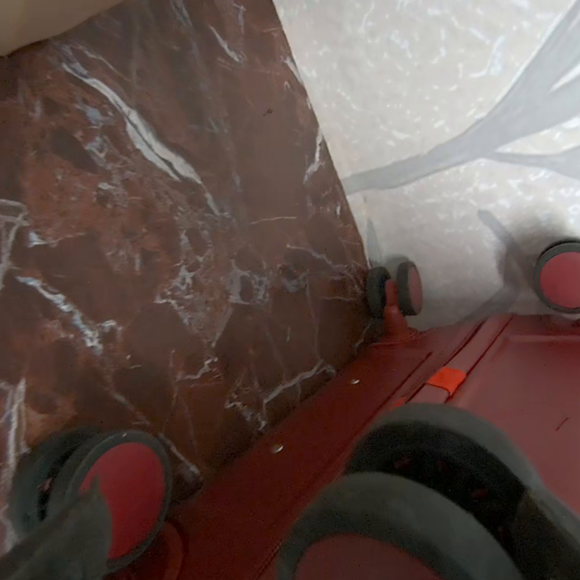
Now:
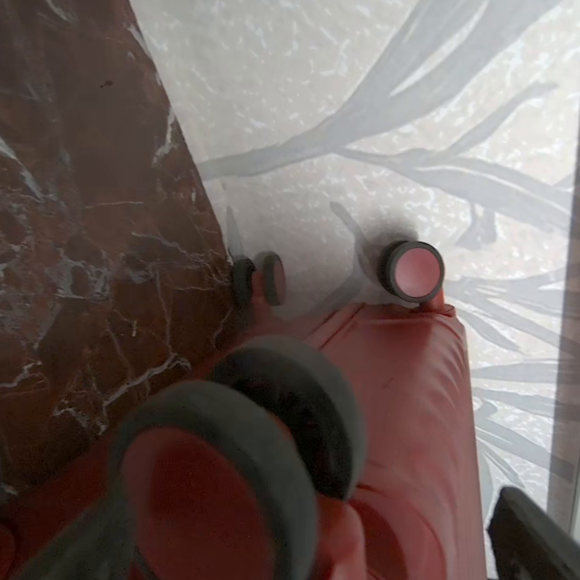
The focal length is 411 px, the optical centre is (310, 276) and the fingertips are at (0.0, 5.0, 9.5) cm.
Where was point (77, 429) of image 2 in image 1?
[243, 421]
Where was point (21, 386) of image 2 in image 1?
[202, 379]
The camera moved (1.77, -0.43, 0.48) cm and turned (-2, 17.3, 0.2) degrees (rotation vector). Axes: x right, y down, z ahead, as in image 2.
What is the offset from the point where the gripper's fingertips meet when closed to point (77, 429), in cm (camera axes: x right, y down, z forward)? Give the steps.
Match in image 1: (243, 421)
Lens distortion: small
With the camera's turn undone = (243, 421) rotated by (2, -17.3, -0.2) degrees = (107, 419)
Shift in x = 107 − 77 = 30 px
Pixels from centre = 107 − 310 = -203 px
Depth = (focal length × move right − pixels from centre × move ahead) ÷ shift = (411 × 1.77 − (-203) × 0.48) ÷ 30 = (727.47 − (-97.44)) ÷ 30 = 824.91 ÷ 30 = 27.5 cm
Right of the camera ≈ -15.6 cm
Down from the camera ≈ 9.6 cm
Offset = (right, down, depth) − fingertips = (-15.6, 9.6, 27.5) − (0.0, 5.0, 9.5) = (-15.6, 4.6, 18.0) cm
Between the fingers? no
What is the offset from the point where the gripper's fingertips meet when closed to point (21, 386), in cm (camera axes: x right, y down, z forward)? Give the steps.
Match in image 1: (202, 379)
Lens distortion: small
With the camera's turn undone = (202, 379) rotated by (2, -17.3, -0.2) degrees = (55, 378)
Shift in x = 55 − 21 = 34 px
Pixels from centre = 55 − 310 = -255 px
Depth = (focal length × move right − pixels from centre × move ahead) ÷ shift = (411 × 1.77 − (-255) × 0.48) ÷ 34 = (727.47 − (-122.4)) ÷ 34 = 849.87 ÷ 34 = 25.0 cm
Right of the camera ≈ -17.6 cm
Down from the camera ≈ 6.3 cm
Offset = (right, down, depth) − fingertips = (-17.6, 6.3, 25.0) − (0.0, 5.0, 9.5) = (-17.6, 1.3, 15.5) cm
Between the fingers? no
